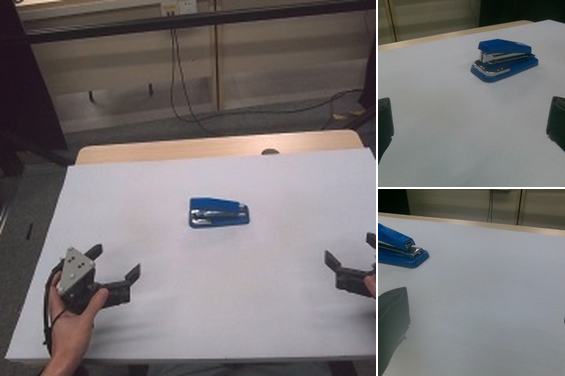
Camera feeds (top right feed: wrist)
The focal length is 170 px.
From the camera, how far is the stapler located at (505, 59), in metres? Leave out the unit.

0.303

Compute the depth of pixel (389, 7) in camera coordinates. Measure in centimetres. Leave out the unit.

123.6

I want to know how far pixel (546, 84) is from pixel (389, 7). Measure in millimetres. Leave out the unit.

1372

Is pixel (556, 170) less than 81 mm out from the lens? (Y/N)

N

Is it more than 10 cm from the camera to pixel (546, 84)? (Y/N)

Y

